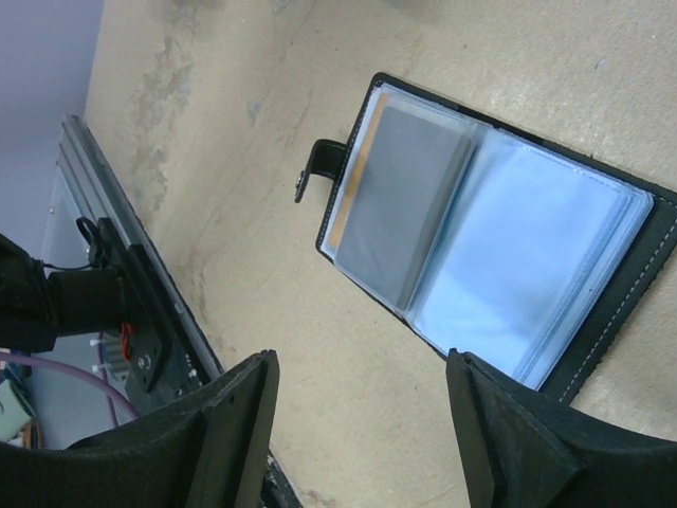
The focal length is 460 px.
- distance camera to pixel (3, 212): 67 cm
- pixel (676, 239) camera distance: 14 cm
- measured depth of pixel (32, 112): 60 cm
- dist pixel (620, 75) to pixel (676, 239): 6 cm
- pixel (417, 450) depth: 23 cm
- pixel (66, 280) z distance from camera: 43 cm
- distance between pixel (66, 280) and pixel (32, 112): 30 cm
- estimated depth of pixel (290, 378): 30 cm
